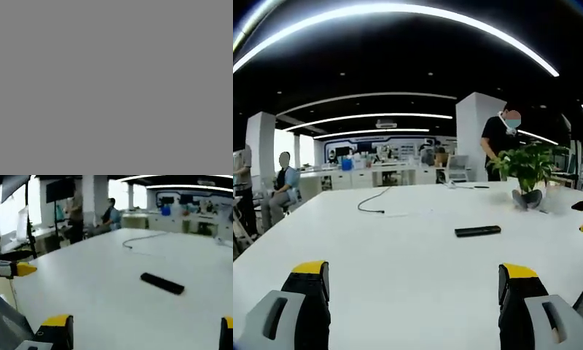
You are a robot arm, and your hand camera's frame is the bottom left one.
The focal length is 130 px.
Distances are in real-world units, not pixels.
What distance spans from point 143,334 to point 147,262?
35.0 cm

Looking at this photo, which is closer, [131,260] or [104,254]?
[131,260]

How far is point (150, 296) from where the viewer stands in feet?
1.110

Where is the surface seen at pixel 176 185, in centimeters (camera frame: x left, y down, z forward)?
(-240.0, -329.3, 433.3)

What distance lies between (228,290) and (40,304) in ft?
1.907

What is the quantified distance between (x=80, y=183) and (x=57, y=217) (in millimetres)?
3064

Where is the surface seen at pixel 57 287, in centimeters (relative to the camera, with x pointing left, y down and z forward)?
(21.6, 8.8, 42.2)

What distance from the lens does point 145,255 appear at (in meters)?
0.604

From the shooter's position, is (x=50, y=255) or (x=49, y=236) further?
(x=49, y=236)

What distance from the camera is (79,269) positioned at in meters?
0.536

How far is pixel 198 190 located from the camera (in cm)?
393.4

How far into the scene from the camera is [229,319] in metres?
0.069

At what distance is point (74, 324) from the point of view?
0.271 m

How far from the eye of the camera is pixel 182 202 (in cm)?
450.6

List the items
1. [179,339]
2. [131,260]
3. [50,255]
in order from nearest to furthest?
1. [179,339]
2. [131,260]
3. [50,255]

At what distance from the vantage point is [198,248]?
0.635 meters

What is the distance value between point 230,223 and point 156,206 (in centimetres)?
398.8

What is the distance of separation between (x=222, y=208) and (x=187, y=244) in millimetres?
4212

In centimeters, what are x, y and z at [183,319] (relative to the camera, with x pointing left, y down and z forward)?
(-14.4, 13.1, 24.0)

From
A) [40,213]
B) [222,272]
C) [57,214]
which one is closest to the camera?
[222,272]

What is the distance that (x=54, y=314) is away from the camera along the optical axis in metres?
0.302

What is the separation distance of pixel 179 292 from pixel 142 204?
5958mm

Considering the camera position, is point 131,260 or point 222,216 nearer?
point 131,260
